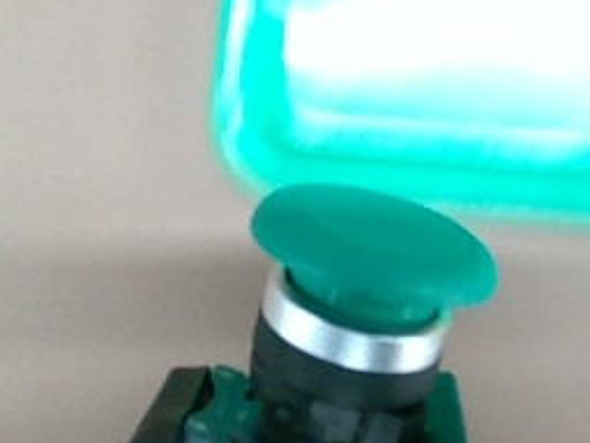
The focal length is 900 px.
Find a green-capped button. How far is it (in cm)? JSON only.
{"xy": [381, 264], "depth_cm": 13.6}
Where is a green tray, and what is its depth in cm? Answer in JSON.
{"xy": [478, 17], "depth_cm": 31.5}
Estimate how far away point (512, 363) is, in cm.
30.8
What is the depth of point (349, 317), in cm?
13.0
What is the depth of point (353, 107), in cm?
31.4
